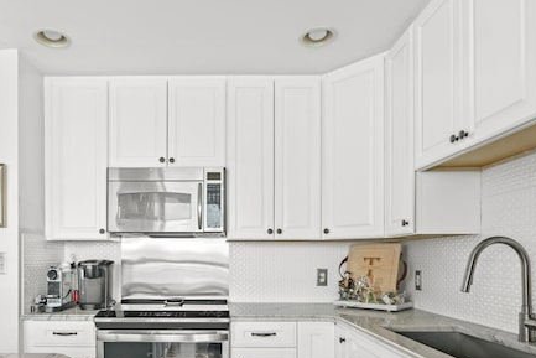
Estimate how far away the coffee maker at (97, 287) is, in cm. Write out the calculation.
Edge pixels: (95, 259), (95, 309)
Physical span ~ 32.1 cm
Span in pixels = 309 - 259 = 50 px
Focal length ~ 430 px
Depth = focal length * physical span / span in pixels = 430 * 32.1 / 50 = 276.1 cm
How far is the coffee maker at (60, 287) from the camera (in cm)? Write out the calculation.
Edge pixels: (60, 264), (60, 309)
Physical span ~ 28.0 cm
Span in pixels = 309 - 264 = 45 px
Depth = focal length * physical span / span in pixels = 430 * 28.0 / 45 = 267.6 cm
